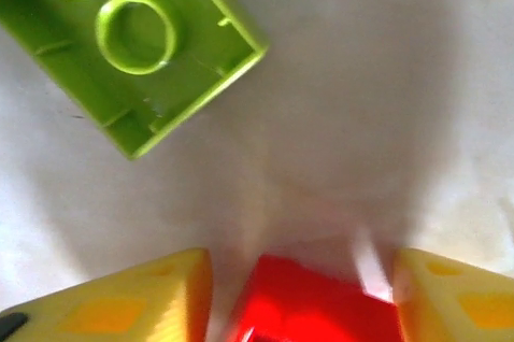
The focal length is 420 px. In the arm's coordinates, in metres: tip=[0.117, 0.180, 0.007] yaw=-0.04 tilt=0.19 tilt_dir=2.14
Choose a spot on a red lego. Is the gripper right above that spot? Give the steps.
Red lego: at (296, 315)
Spot straight below the gripper: (300, 269)
Error right in the picture ≈ 0.000 m
Error up in the picture ≈ -0.001 m
Picture right, in the arm's axes = (cos(yaw), sin(yaw)) = (cos(-0.04), sin(-0.04)) = (0.999, -0.040)
Picture up, in the arm's axes = (-sin(yaw), cos(yaw)) = (0.040, 0.999)
Move = error right × picture right + error up × picture up = 0.000 × (0.999, -0.040) + (-0.001) × (0.040, 0.999) = (0.000, -0.001) m
New position = tip + move = (0.117, 0.180) + (0.000, -0.001) = (0.117, 0.179) m
Distance to move = √(0.000² + (-0.001)²) = 0.001 m
Lined up (within 0.02 m)? 0.001 < 0.02, so yes
